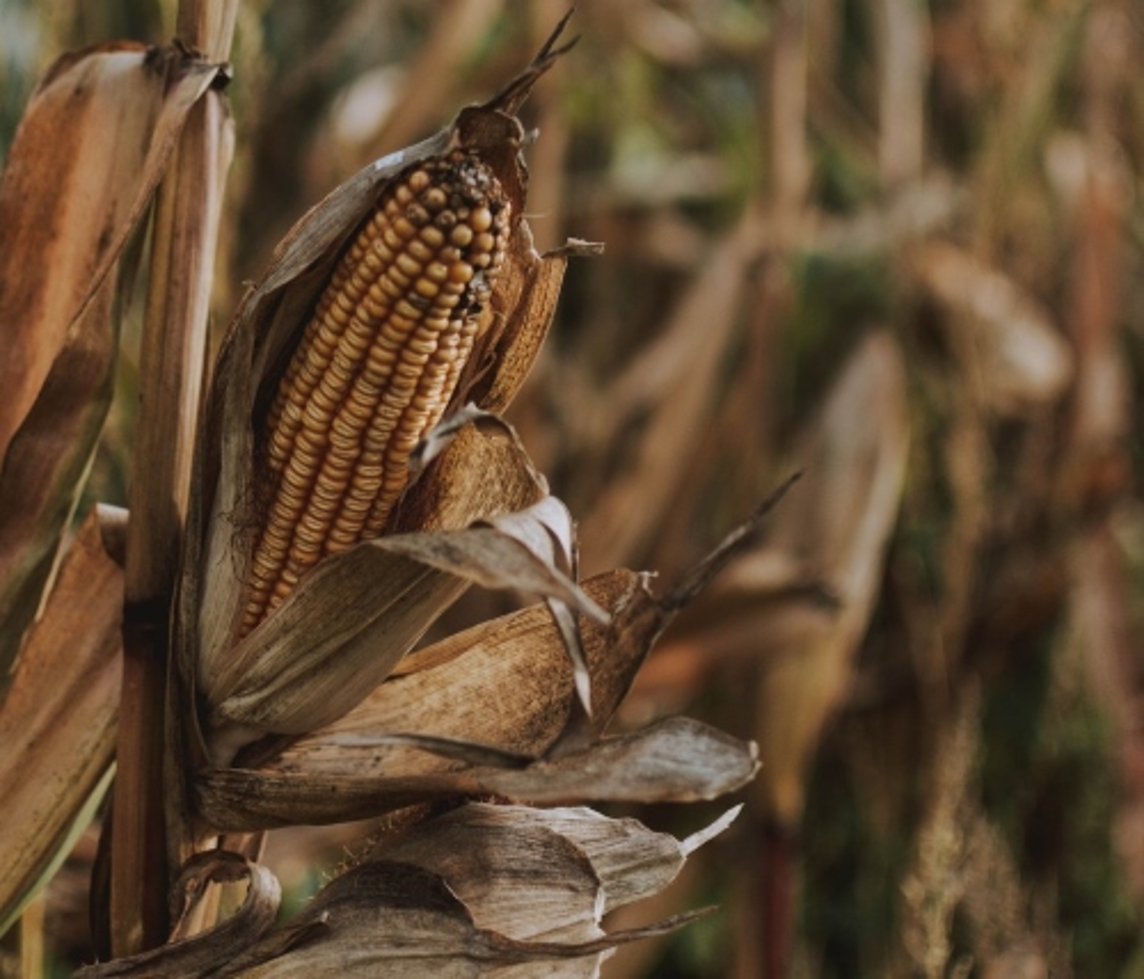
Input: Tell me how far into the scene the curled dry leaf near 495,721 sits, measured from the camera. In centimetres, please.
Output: It's 74.8 centimetres away.
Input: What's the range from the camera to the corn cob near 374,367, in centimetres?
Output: I'd say 69.3 centimetres.
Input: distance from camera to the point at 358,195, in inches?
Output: About 27.6 inches from the camera.
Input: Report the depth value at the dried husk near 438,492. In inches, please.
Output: Estimated at 29.8 inches.
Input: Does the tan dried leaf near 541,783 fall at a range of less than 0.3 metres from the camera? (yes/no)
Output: No.
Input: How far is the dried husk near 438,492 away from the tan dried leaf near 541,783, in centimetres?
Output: Straight line: 11.5 centimetres.
